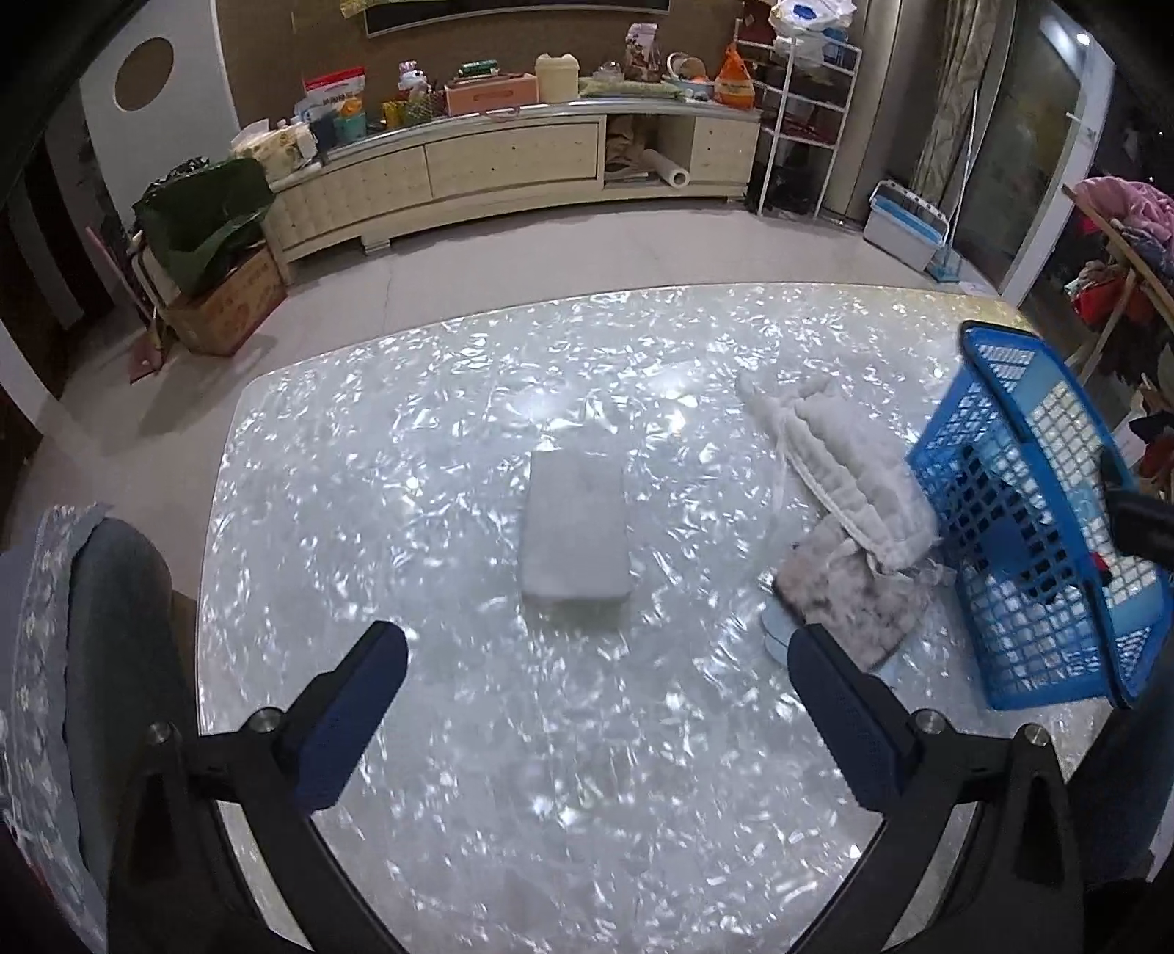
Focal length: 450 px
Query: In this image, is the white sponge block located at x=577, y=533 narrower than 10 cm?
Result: Yes.
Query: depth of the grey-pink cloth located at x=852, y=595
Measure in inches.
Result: 9.4 in.
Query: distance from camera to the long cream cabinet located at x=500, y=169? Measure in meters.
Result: 1.139 m.
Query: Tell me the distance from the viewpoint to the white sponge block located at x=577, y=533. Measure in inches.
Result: 10.0 in.
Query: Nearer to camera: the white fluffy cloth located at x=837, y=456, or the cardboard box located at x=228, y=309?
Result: The white fluffy cloth.
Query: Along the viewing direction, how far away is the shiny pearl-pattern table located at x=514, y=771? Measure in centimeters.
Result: 20.3 cm.
